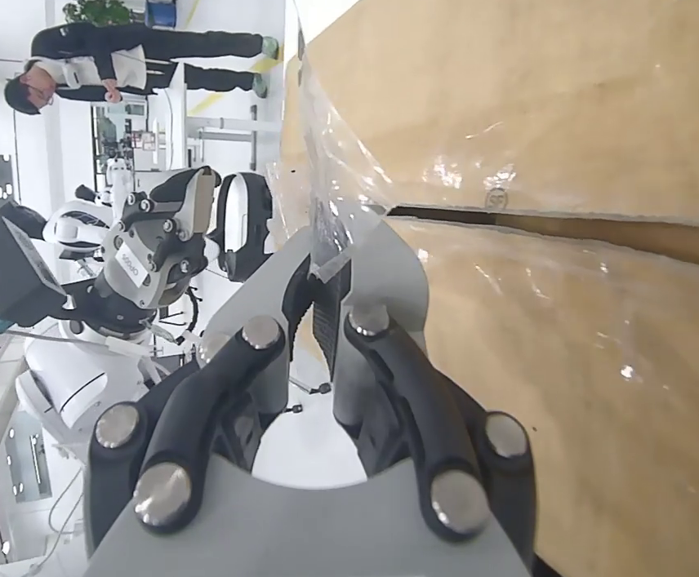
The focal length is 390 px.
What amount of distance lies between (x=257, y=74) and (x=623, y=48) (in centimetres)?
273.0

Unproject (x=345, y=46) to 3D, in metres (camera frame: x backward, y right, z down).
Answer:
(-0.219, -0.003, -0.145)

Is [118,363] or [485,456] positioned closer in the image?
[485,456]

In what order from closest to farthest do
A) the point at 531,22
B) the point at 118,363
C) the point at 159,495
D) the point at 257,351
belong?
the point at 159,495
the point at 257,351
the point at 531,22
the point at 118,363

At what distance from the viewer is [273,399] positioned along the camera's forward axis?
0.09m

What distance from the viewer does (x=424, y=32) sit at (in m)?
0.16

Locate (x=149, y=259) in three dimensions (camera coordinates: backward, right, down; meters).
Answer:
(-0.283, -0.153, -0.020)

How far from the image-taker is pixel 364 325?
8.7 cm

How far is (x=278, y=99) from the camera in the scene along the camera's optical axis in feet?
7.35

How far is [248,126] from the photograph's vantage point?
6.567ft

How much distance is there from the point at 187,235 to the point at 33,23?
7527mm

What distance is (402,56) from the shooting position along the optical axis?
0.17m

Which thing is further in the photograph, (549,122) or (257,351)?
(549,122)

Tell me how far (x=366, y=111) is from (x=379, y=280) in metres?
0.14

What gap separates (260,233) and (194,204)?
6.532 feet

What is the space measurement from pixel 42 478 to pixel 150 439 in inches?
279.58

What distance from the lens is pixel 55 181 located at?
570.1 cm

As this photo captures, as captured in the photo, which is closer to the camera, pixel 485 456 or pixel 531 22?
pixel 485 456

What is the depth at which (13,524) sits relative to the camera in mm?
5053

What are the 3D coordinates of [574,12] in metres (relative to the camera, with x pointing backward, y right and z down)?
(-0.105, 0.066, -0.080)

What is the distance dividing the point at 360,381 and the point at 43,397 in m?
0.39

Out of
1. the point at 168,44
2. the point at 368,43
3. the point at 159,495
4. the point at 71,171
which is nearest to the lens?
the point at 159,495

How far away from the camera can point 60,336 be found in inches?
12.86
